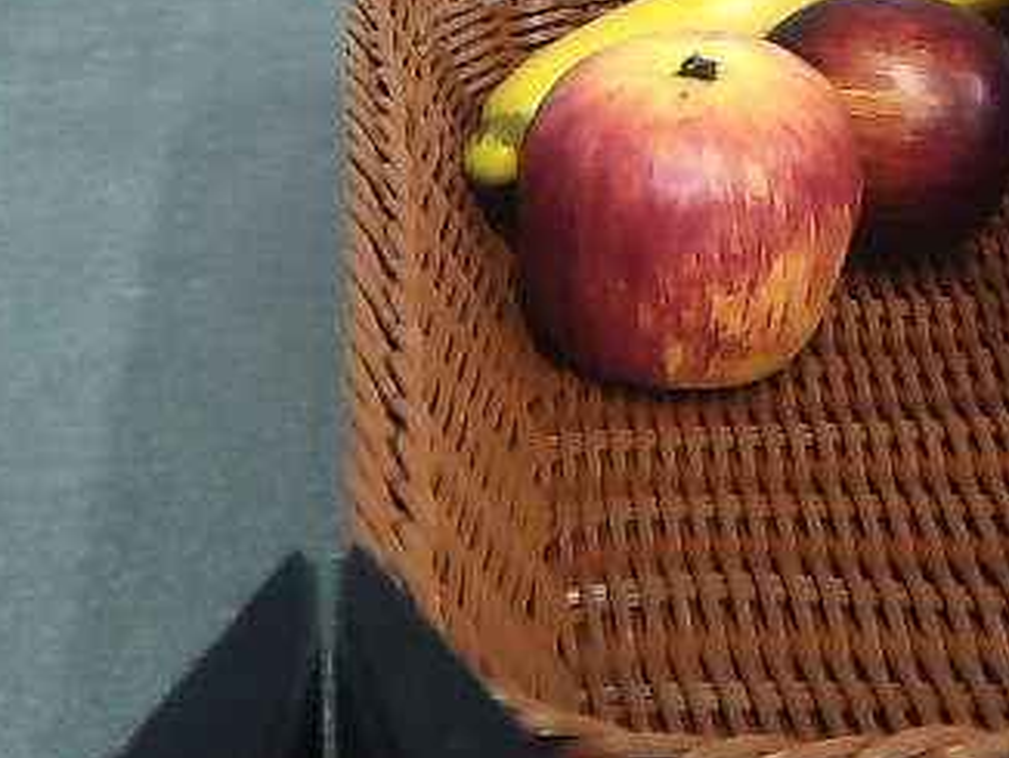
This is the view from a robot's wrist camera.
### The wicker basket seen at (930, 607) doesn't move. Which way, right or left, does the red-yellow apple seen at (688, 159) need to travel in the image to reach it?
right

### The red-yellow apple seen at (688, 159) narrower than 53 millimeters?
nope

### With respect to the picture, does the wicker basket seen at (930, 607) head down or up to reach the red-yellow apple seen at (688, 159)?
up

